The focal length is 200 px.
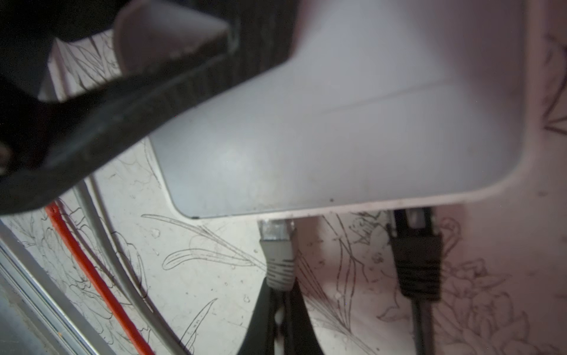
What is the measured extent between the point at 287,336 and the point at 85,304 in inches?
8.26

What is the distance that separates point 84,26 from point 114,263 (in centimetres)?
12.8

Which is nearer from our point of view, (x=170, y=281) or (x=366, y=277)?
(x=366, y=277)

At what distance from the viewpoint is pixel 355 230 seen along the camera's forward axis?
0.260 ft

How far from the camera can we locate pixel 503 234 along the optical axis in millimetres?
64

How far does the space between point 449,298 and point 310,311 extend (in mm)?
57

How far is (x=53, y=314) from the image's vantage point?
20.4 centimetres

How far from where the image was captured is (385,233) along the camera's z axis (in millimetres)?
76

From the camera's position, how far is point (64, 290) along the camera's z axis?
18.2 cm

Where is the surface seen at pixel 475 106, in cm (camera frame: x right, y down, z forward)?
(4.1, -1.3, 4.2)

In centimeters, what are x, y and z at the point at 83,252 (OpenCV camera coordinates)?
(-14.7, 5.7, 15.1)

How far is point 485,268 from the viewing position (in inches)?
2.69

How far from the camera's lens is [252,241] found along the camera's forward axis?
9.7 cm

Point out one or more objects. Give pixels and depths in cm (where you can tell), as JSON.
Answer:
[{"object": "black plug", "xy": [417, 255]}, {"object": "grey plug", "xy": [277, 255], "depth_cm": 7.6}, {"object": "switch", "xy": [352, 122], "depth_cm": 4.8}]

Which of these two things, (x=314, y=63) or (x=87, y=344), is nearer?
(x=314, y=63)

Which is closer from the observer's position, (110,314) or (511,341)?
(511,341)

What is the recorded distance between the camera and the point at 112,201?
12.4 centimetres
